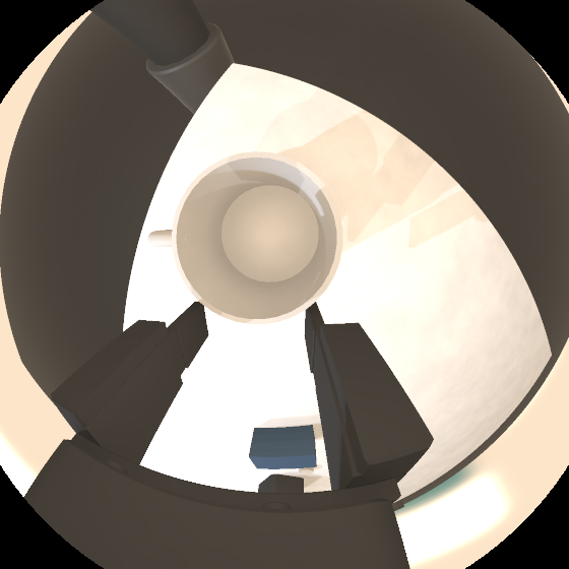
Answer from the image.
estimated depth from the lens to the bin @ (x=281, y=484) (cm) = 26.3
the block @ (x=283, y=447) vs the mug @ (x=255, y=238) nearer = mug
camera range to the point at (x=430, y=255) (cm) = 16.5
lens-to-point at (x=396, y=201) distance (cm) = 15.5
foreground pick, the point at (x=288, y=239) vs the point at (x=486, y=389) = point at (x=288, y=239)
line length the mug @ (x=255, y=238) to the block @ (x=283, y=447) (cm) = 24.0
